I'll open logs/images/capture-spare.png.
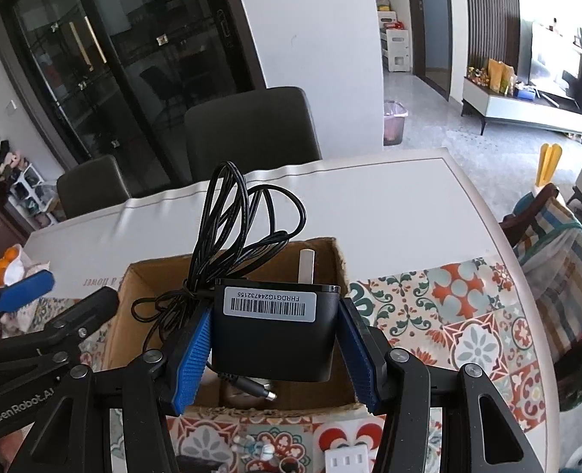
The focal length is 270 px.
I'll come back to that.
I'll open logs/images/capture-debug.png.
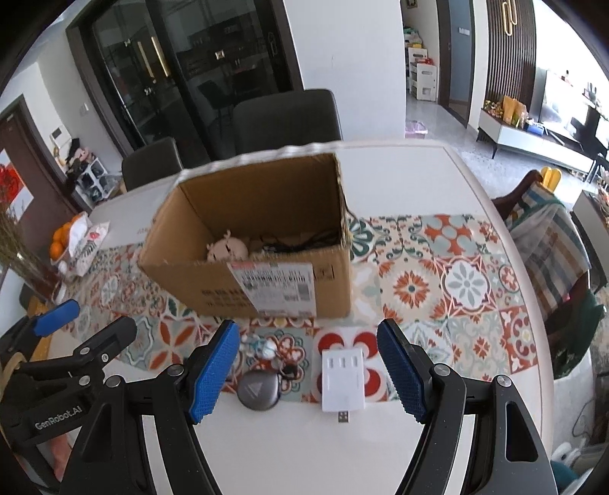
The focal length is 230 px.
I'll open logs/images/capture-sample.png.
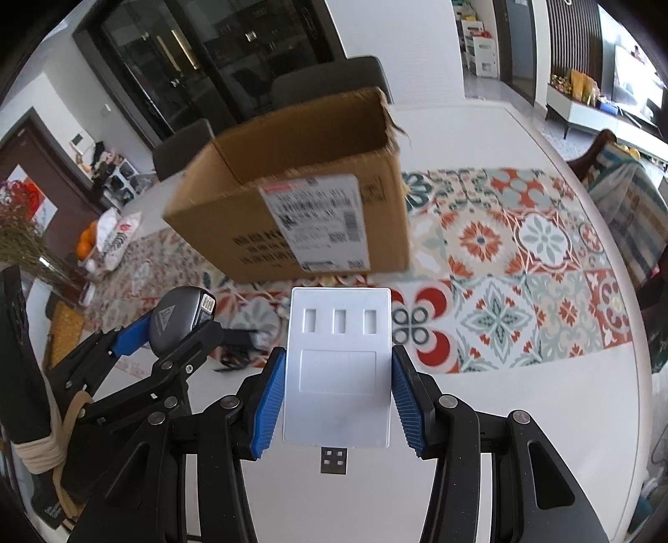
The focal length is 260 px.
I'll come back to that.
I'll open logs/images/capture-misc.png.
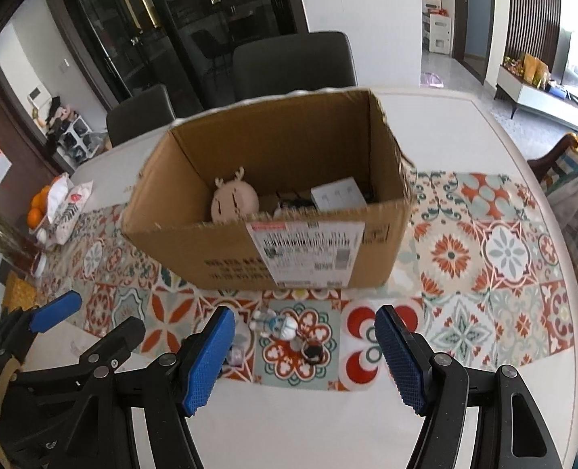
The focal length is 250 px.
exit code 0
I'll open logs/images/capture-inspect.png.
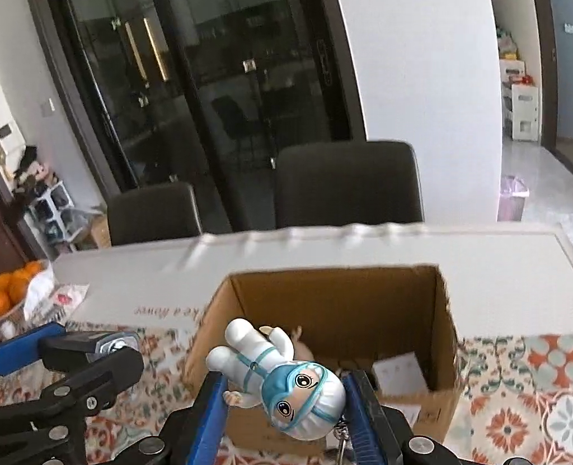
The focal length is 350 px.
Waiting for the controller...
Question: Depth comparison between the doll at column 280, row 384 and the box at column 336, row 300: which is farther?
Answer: The box.

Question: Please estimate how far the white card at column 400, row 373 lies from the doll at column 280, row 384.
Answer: 26.5 centimetres.

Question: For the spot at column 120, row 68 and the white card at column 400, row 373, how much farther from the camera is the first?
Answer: 132.7 centimetres.

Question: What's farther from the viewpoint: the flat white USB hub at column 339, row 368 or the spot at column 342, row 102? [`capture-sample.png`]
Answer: The spot at column 342, row 102.

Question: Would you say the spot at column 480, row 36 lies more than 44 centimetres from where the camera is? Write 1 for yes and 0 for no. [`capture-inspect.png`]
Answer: 1

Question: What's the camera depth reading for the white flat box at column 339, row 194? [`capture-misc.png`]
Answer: 24.4 centimetres.

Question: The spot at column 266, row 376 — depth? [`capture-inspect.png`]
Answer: 10.1 centimetres.

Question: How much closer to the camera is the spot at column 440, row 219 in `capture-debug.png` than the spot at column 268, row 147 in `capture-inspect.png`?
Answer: 132.7 centimetres.

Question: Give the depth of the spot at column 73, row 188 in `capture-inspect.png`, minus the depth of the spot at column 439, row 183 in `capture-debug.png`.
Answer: 156.2 centimetres.

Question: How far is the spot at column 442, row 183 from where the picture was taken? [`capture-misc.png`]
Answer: 31.0 centimetres.

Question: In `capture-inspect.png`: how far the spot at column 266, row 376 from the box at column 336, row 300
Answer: 28.0 centimetres.

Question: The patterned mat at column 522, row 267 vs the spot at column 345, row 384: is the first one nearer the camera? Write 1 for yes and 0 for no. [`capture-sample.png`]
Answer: 0

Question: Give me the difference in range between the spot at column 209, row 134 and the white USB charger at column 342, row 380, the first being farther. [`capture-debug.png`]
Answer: 119.4 centimetres.

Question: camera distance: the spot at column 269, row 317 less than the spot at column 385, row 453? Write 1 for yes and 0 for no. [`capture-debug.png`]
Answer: 0

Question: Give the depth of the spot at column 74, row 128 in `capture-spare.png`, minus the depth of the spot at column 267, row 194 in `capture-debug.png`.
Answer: 100.0 centimetres.

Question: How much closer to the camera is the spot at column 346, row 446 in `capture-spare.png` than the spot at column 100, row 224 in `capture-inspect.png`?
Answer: 171.6 centimetres.

